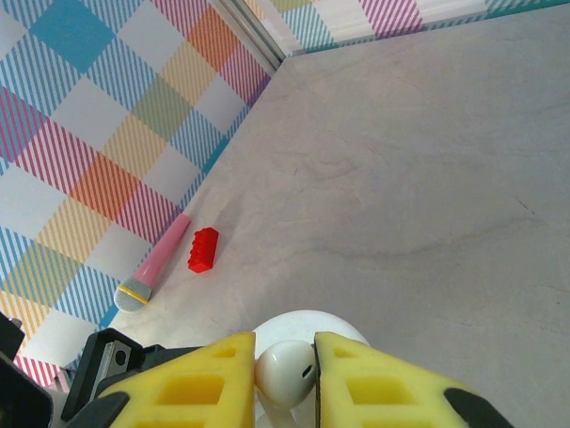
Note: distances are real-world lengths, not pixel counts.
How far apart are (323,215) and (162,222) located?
1.258ft

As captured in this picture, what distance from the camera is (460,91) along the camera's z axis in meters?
0.43

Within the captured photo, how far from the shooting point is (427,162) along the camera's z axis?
40.3cm

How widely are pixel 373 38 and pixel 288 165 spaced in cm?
26.9

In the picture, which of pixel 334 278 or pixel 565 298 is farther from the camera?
pixel 334 278

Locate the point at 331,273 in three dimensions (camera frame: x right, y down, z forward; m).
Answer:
(0.050, 0.064, 0.402)

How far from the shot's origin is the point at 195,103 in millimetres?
712

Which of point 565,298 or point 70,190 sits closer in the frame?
point 565,298

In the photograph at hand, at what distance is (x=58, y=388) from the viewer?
609 millimetres

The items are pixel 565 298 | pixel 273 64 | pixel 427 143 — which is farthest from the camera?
pixel 273 64

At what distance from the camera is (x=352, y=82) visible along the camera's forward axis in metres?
0.57

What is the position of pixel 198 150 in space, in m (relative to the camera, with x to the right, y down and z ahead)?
(-0.172, -0.128, 0.734)

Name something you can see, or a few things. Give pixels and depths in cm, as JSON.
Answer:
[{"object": "white earbud", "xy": [286, 370], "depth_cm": 8.1}]

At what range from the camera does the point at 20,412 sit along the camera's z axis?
0.299 ft

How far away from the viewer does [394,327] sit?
1.081ft

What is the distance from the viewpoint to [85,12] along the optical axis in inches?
22.31

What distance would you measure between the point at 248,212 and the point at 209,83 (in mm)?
322

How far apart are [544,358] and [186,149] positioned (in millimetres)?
634
